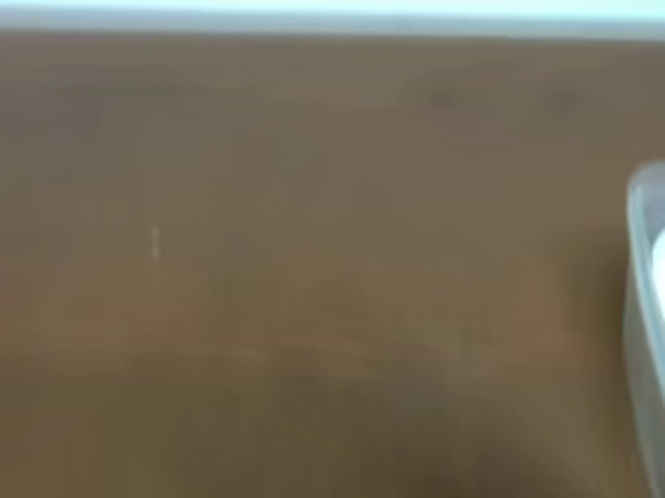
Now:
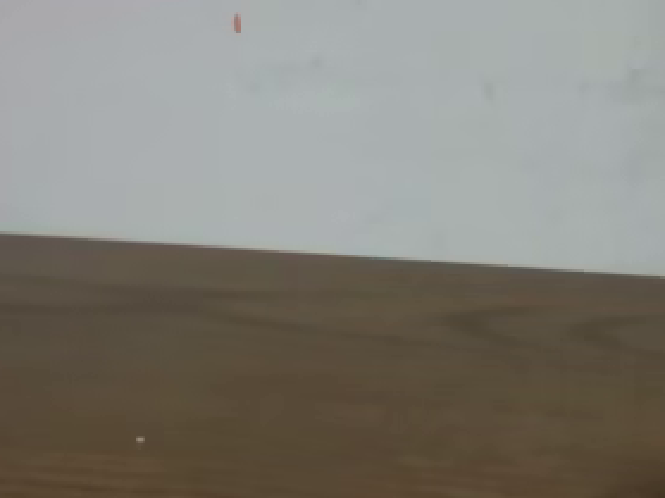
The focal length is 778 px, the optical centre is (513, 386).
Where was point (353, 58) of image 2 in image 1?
out of view
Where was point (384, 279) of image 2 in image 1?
[348, 53]
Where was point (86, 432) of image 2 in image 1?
[104, 242]
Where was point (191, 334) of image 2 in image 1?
[173, 132]
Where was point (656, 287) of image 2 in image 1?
[616, 42]
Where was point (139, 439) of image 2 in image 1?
[152, 246]
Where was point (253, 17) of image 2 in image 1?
out of view
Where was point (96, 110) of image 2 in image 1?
out of view
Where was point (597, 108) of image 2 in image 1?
out of view
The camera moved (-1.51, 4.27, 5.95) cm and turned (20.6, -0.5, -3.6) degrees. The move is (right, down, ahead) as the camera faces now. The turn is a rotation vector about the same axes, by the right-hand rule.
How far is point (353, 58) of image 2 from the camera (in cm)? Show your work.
Same point in image 1: out of view, so can't triangulate
Depth by eye ≈ 52.7 cm
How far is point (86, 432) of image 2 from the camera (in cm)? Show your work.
Same point in image 1: (104, 242)
Lens distortion: small
Without the rotation = (104, 242) rotated by (-20.6, 0.5, 3.6) degrees = (116, 499)
Parallax in y = 499 - 432 = 67 px
Pixels from centre = 499 - 386 = 113 px
Depth = (focal length · move down - pixels from centre · move ahead) / parallax = (778 · 4.27 - 113 · 5.95) / 67 = (3322.06 - 672.35) / 67 = 2649.71 / 67 = 39.5 cm
